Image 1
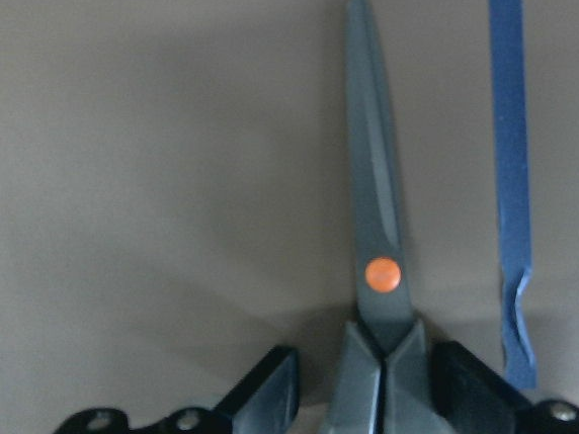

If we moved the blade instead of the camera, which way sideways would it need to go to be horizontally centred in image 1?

left

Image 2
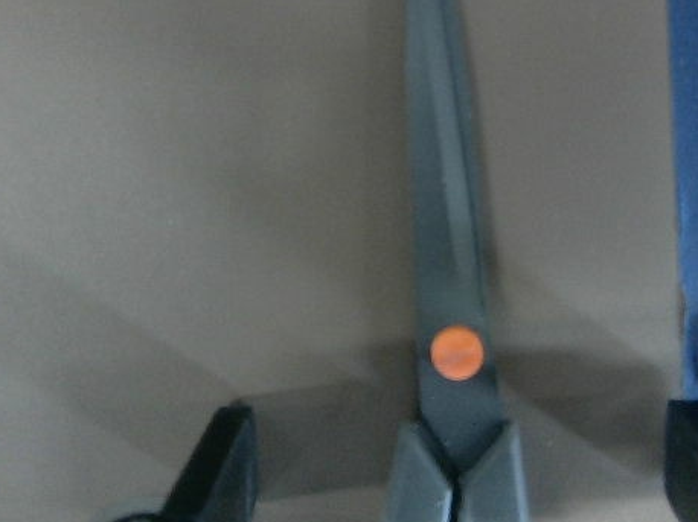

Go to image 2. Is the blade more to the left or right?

right

